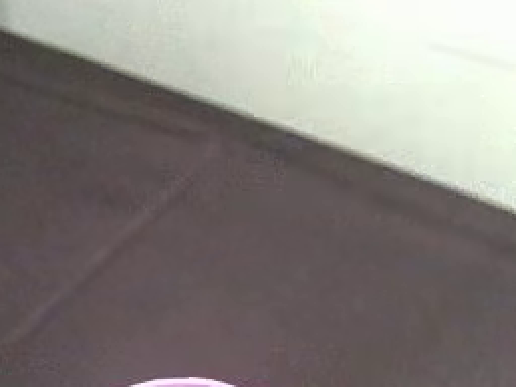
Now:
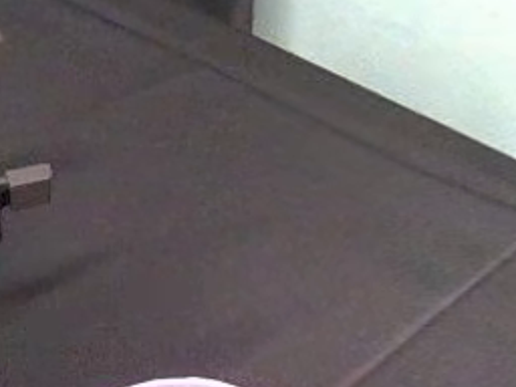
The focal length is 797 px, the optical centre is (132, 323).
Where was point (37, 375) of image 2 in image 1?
out of view
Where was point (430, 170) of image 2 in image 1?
[118, 113]
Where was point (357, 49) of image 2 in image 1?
[68, 32]
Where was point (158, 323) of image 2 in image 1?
out of view
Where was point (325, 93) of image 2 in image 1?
[17, 55]
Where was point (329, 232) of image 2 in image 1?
[25, 176]
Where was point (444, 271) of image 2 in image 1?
[134, 197]
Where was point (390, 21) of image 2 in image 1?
[92, 2]
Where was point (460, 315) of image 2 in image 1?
[150, 233]
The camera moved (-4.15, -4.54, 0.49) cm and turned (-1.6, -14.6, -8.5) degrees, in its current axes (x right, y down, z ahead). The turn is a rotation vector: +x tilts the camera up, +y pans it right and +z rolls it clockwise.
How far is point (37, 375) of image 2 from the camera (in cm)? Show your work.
Match in image 1: out of view, so can't triangulate
Depth by eye ~ 38.6 cm
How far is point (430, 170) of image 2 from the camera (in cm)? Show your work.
Match in image 1: (118, 113)
Lens distortion: small
Corrected for the turn = (118, 113) rotated by (1.6, 14.6, 8.5) degrees = (360, 97)
Parallax in y = 97 - 170 = -73 px
Pixels from centre = 97 - 323 = -226 px
Depth = (focal length * move down - pixels from centre * move ahead) / parallax = (797 * (-4.54) - (-226) * 0.49) / (-73) = (-3618.38 - (-110.74)) / (-73) = -3507.64 / (-73) = 48.0 cm
